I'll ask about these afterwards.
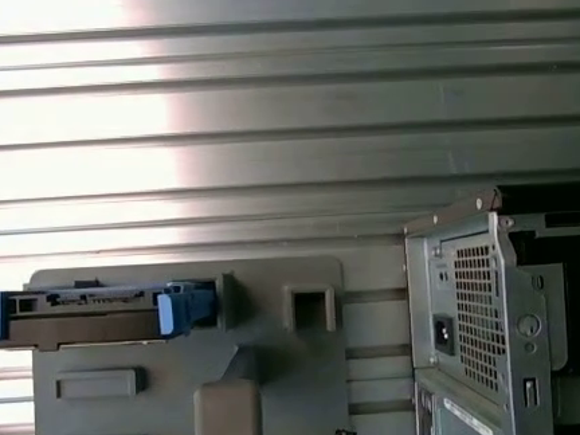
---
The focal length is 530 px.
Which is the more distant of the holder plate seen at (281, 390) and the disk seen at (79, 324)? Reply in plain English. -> Probably the holder plate.
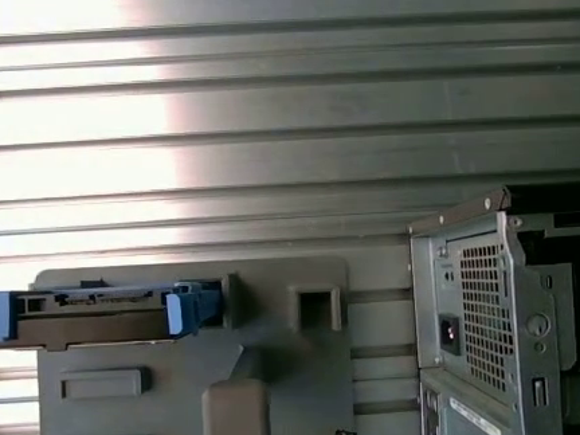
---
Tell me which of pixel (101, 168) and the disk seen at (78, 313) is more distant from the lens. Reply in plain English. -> That's pixel (101, 168).
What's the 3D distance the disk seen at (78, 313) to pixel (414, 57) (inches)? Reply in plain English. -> Around 11.6 inches.
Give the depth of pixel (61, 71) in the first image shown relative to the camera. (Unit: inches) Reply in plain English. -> I'd estimate 15.3 inches.
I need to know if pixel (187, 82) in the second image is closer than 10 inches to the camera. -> No.
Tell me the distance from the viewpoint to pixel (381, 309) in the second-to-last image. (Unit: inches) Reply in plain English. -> Estimated at 14.7 inches.
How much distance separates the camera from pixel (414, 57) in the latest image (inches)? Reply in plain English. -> Maybe 15.5 inches.
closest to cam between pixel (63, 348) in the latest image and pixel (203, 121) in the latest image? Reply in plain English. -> Should be pixel (63, 348) in the latest image.
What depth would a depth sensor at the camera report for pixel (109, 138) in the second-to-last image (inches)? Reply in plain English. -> The camera is 15.1 inches from pixel (109, 138) in the second-to-last image.
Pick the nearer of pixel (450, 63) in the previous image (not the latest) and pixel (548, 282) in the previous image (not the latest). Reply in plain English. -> I'd say pixel (548, 282) in the previous image (not the latest).
